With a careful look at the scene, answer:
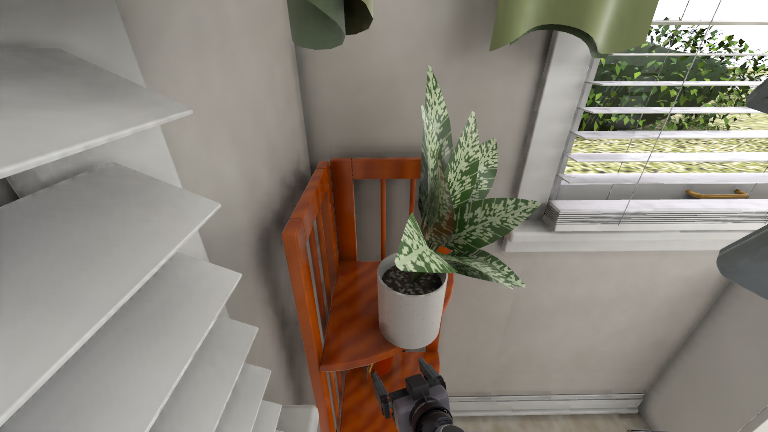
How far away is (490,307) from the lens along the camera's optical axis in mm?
825

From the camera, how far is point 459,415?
1.050 m

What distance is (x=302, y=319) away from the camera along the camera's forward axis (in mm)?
400

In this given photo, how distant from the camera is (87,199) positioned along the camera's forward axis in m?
0.109

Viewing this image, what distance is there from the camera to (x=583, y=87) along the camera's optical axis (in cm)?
54.8

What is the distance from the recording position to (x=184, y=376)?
14.6 cm

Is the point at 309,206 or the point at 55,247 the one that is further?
the point at 309,206

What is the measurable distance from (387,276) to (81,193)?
40.8cm

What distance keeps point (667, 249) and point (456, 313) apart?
53.3cm

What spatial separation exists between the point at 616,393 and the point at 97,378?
1.437 metres

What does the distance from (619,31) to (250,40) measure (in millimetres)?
495

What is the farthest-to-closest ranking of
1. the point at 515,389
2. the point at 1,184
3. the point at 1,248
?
the point at 515,389 → the point at 1,184 → the point at 1,248

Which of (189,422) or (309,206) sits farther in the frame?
(309,206)

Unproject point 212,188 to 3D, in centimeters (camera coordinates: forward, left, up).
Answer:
(25.5, 14.8, 2.4)

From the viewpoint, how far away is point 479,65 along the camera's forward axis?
0.527 meters

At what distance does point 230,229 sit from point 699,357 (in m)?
1.292

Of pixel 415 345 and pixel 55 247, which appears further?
pixel 415 345

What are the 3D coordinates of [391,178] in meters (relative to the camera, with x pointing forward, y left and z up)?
(0.578, -0.015, 0.074)

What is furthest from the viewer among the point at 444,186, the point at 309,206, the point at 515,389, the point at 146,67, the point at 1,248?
the point at 515,389

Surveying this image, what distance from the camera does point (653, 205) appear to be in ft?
2.025

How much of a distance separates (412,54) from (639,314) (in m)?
0.950

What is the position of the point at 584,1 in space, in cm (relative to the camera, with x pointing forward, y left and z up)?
(37.3, -25.4, 27.2)

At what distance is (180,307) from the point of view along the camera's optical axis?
133 millimetres
